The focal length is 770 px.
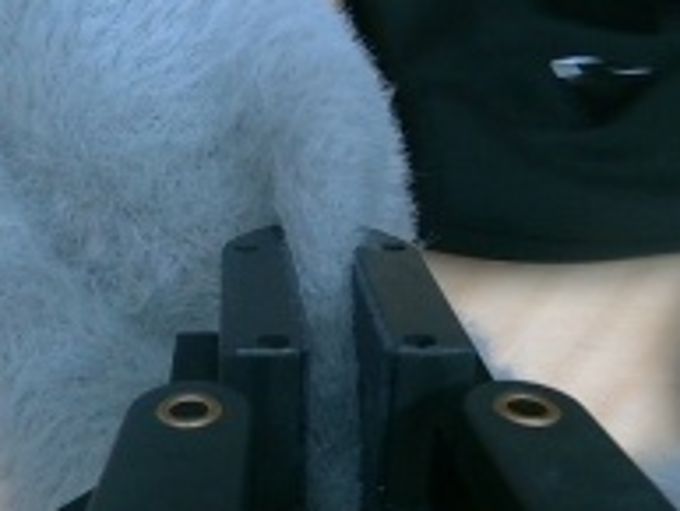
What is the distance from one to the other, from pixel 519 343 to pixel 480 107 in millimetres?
60

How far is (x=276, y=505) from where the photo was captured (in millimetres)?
86

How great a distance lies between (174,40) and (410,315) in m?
0.080

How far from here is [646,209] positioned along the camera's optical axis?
0.202 meters

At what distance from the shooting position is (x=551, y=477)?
0.067 meters

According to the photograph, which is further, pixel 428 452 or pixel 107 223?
pixel 107 223

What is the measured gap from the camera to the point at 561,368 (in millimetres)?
194

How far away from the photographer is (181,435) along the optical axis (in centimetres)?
7.1

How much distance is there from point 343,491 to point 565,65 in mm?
153

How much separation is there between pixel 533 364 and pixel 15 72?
0.135 m

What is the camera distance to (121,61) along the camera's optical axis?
0.141 meters

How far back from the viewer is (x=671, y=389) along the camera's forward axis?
19.8cm

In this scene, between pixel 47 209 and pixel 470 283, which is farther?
pixel 470 283

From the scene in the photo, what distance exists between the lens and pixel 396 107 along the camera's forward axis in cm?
18.9

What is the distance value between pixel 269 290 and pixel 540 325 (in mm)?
117

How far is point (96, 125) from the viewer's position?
13.9cm

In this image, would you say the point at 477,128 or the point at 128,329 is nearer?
the point at 128,329

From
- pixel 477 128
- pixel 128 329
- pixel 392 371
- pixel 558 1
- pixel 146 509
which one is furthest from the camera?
pixel 558 1

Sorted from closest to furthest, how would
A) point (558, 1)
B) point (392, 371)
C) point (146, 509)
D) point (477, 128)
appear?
point (146, 509) → point (392, 371) → point (477, 128) → point (558, 1)

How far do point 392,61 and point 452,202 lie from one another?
0.134ft

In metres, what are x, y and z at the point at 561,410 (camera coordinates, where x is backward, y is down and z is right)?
(-0.078, 0.016, 0.022)

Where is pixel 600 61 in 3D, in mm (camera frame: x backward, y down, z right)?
(-221, -53, 70)

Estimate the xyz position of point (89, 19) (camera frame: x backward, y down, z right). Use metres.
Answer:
(-0.143, -0.044, -0.047)
